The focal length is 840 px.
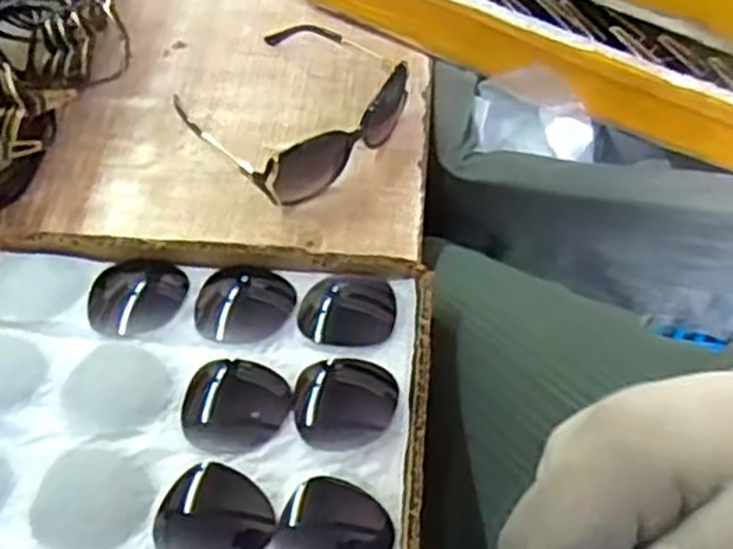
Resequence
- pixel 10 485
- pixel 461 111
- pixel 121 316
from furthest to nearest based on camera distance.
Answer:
pixel 461 111 → pixel 121 316 → pixel 10 485

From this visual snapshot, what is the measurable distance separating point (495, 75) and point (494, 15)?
4.6cm

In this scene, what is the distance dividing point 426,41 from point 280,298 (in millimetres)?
257

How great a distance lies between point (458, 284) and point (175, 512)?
0.757 ft

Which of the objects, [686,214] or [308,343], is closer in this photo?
[308,343]

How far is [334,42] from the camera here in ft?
2.155

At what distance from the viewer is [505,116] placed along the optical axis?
2.206 ft

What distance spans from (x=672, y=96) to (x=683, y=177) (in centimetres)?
6.4

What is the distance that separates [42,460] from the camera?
45.7 cm

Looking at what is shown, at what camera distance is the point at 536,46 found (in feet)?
2.018

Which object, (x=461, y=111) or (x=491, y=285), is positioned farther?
(x=461, y=111)

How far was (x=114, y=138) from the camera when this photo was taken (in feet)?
2.067

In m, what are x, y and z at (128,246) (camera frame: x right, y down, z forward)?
(-0.146, -0.017, 0.524)

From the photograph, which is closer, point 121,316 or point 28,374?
point 28,374

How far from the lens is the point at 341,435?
505 mm

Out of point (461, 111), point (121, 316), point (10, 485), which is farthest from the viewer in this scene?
point (461, 111)

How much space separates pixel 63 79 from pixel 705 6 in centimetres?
44.1

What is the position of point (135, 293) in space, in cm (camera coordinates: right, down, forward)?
(-14.9, 1.3, 55.3)

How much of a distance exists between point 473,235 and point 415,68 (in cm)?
14.4

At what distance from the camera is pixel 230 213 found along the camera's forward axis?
23.09 inches

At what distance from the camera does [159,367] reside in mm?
486

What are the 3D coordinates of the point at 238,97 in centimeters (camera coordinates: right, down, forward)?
(-9.8, -13.6, 65.5)

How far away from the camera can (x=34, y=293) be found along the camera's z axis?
516 millimetres
